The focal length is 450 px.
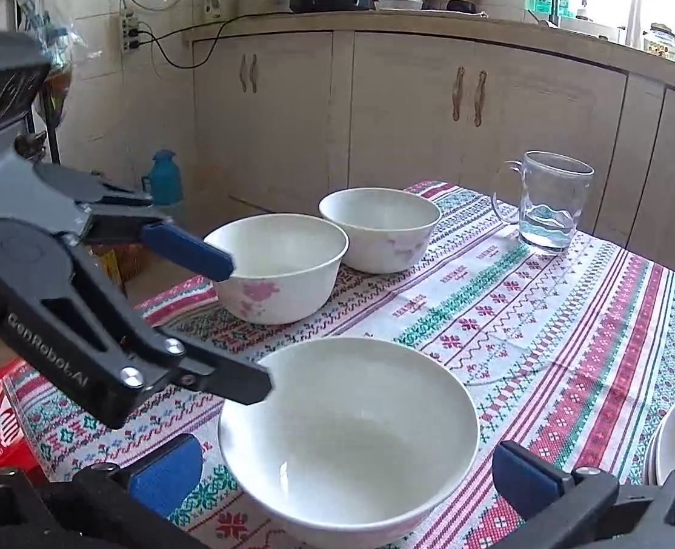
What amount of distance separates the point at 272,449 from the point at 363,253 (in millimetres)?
208

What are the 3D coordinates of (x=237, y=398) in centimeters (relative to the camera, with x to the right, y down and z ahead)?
(-4.1, 4.9, 17.5)

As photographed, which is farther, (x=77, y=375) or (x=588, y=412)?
(x=588, y=412)

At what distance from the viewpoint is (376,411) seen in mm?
214

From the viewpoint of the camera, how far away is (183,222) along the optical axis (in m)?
1.625

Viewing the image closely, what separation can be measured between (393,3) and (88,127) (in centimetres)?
115.4

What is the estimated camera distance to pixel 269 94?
147.8 centimetres

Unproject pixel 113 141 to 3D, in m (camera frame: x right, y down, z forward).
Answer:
(-0.865, -0.540, 1.553)

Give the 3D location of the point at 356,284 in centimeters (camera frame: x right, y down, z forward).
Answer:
(1.6, 0.8, 38.5)

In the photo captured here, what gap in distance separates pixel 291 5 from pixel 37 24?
776mm

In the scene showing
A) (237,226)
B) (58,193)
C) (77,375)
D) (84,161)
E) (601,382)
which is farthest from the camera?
(84,161)

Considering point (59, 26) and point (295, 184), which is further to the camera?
point (295, 184)

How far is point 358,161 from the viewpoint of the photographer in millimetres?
1337

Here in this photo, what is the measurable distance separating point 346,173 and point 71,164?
1033 millimetres

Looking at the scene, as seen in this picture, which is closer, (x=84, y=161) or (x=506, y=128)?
(x=506, y=128)

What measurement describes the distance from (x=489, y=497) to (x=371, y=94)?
1.189m

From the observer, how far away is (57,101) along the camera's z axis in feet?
3.536

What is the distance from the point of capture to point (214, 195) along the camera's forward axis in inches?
69.65

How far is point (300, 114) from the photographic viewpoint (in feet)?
4.662

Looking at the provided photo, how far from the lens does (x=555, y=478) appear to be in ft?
0.307

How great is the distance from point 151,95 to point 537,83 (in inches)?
55.24

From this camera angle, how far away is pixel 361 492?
7.42 inches

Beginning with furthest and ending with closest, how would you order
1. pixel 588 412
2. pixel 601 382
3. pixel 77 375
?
pixel 601 382, pixel 588 412, pixel 77 375
